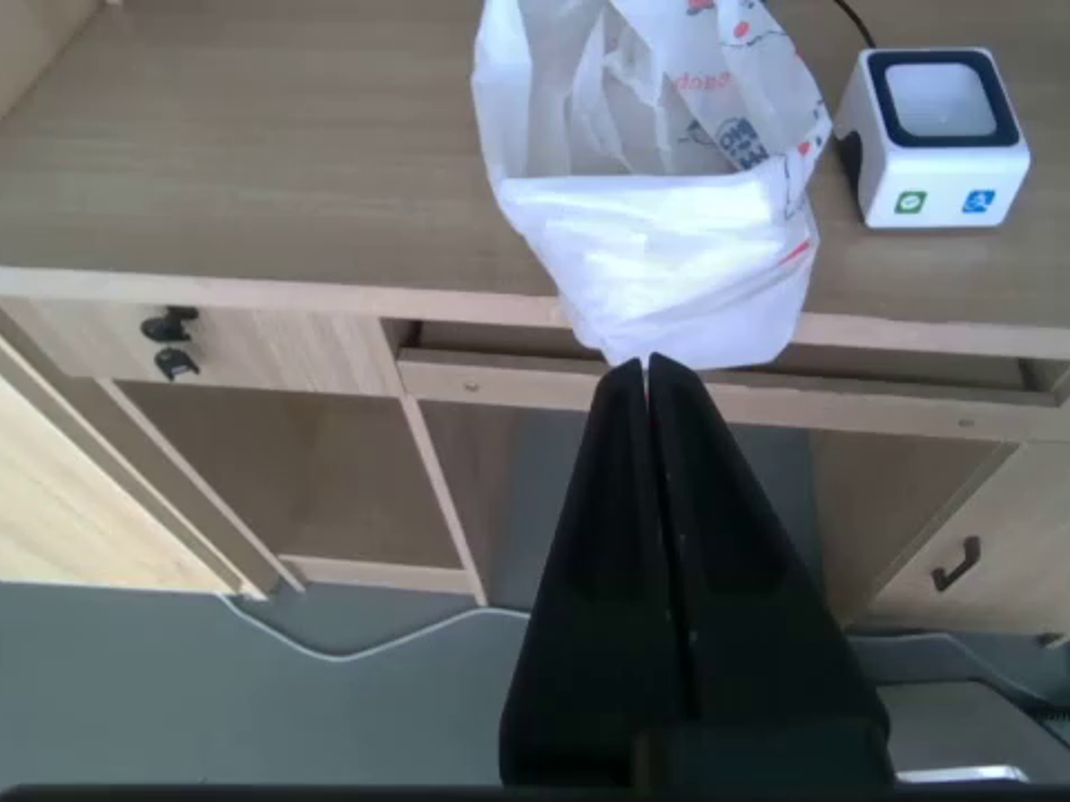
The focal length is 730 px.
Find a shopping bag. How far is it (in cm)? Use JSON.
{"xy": [652, 246], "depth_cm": 36.3}
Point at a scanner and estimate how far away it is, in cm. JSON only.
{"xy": [937, 134], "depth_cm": 43.8}
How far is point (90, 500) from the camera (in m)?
0.727
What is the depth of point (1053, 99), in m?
0.551
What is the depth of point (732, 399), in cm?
52.3
